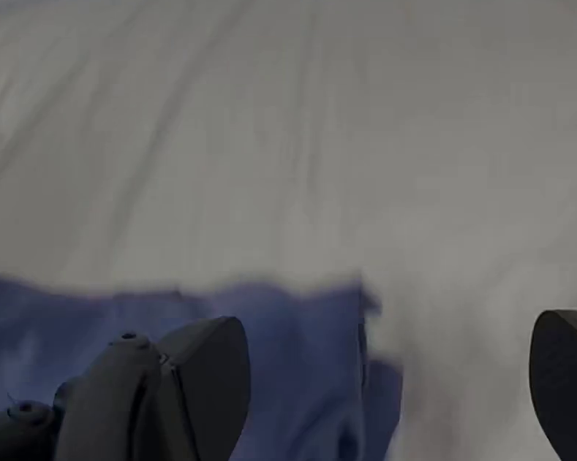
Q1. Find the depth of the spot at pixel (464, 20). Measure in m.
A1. approx. 0.681 m

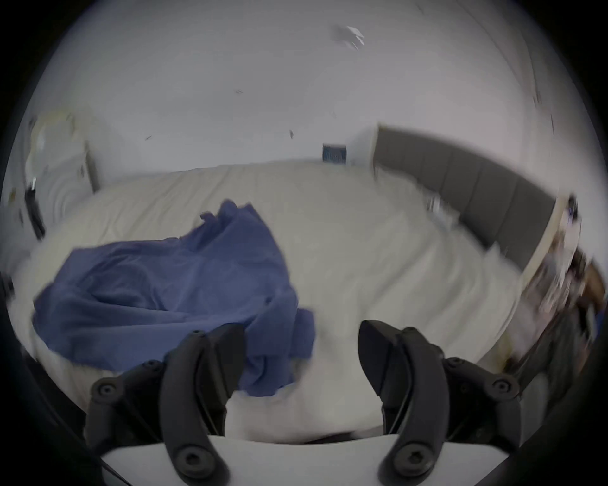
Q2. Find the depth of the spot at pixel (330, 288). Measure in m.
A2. approx. 0.290 m

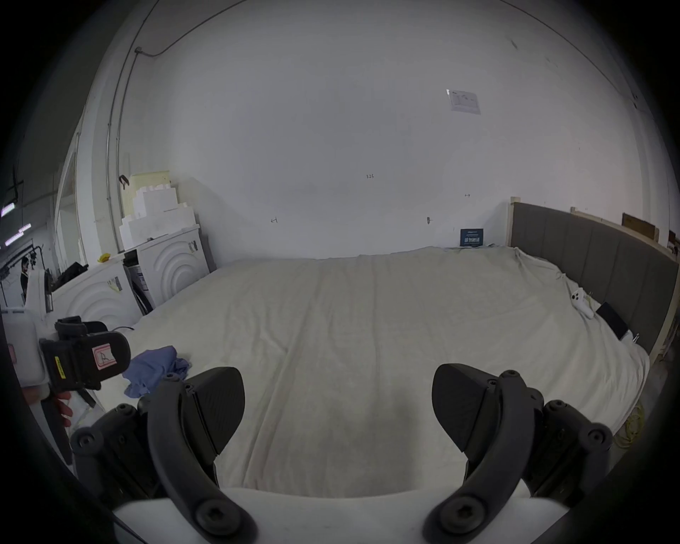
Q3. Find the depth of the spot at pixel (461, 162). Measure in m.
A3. approx. 0.971 m

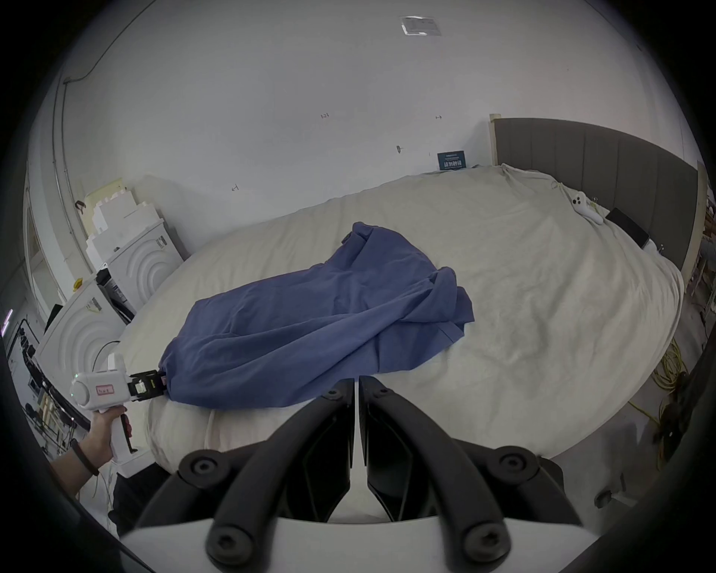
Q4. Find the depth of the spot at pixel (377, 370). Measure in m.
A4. approx. 0.243 m

